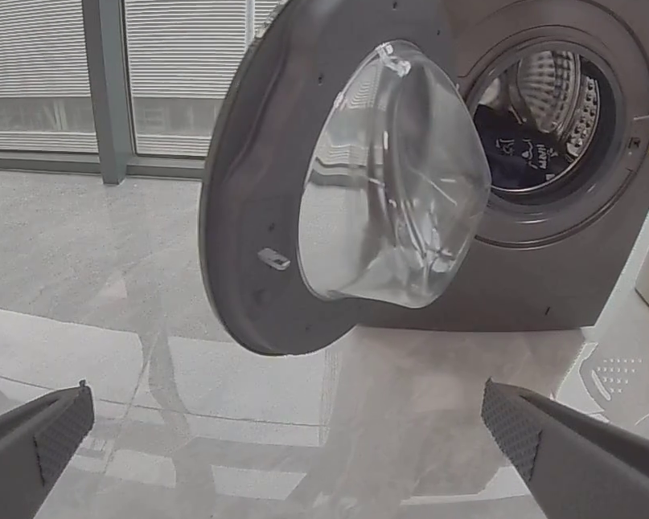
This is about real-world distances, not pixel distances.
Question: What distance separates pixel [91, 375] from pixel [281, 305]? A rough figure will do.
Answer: 56 centimeters

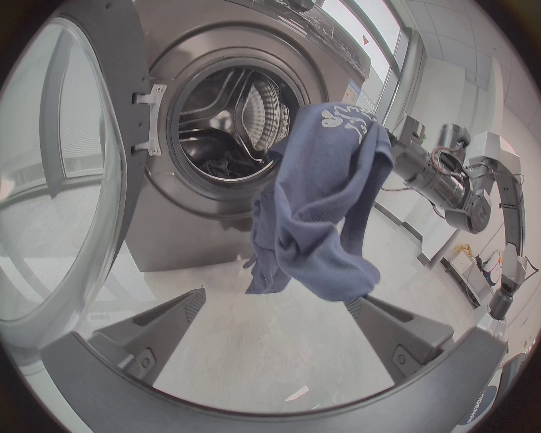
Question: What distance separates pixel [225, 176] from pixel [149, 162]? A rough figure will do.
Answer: 23 centimeters

